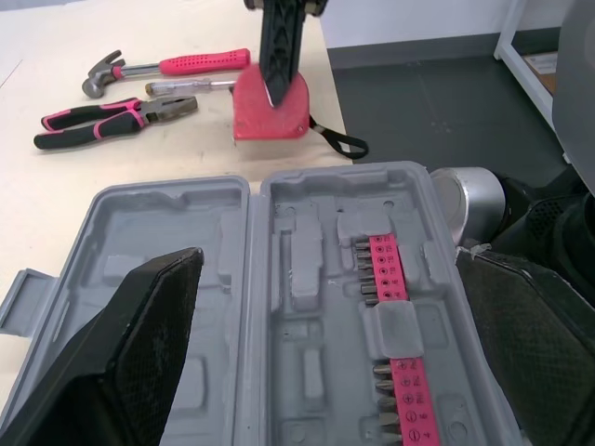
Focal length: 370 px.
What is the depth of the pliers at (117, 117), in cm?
34.0
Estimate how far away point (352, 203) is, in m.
0.26
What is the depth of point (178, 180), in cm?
26.8
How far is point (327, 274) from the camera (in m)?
0.23
